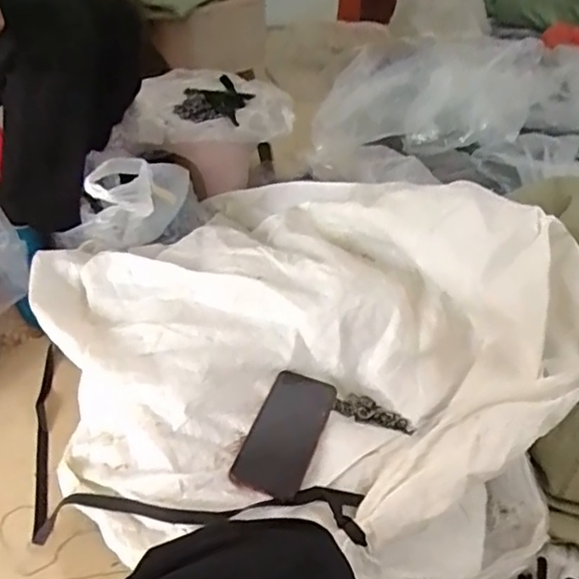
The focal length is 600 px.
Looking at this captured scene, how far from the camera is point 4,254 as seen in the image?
37.39 inches

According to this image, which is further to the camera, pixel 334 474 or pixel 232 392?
pixel 232 392

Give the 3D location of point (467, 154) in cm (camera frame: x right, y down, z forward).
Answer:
(37.4, -28.3, 125.7)

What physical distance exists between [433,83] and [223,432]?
933 millimetres

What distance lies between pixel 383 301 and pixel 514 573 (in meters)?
0.34

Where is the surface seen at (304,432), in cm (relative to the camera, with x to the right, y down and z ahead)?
(1.7, 16.6, 69.4)

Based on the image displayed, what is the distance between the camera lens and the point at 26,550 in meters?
0.73

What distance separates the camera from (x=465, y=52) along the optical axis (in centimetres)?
128.8

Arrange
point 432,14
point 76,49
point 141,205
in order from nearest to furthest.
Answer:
point 76,49 → point 141,205 → point 432,14

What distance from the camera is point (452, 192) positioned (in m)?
0.80

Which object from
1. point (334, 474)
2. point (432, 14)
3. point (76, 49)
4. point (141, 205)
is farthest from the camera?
point (432, 14)

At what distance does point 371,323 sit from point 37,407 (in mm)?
502

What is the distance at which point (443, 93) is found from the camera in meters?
1.28

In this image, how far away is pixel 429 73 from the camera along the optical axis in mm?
1288

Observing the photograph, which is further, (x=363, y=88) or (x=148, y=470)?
(x=363, y=88)

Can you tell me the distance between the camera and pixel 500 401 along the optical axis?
622mm

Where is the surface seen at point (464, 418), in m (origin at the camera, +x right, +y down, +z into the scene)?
(0.184, 0.135, 0.627)

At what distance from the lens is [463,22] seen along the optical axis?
1.60 meters

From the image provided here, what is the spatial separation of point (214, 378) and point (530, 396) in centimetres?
35.2

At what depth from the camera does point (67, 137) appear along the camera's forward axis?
106.3 cm

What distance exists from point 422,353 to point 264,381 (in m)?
0.20

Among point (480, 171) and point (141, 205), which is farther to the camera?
point (480, 171)

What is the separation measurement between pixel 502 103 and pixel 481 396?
874mm
